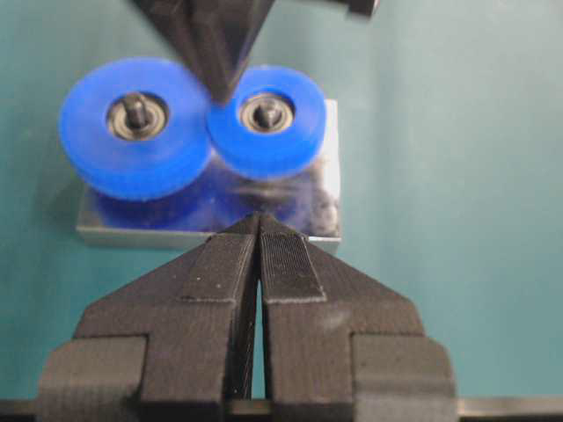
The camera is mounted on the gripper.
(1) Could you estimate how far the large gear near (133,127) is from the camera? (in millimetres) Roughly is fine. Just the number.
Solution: 290
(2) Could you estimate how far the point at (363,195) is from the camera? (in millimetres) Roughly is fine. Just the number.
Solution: 344
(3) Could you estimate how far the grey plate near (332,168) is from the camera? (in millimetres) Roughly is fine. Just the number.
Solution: 328
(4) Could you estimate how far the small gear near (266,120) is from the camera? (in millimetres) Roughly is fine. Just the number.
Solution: 283
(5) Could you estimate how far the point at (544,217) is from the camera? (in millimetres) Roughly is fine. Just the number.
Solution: 341
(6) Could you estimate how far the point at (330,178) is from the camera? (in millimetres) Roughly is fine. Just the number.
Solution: 326
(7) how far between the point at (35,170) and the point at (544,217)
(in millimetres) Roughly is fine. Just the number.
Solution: 314
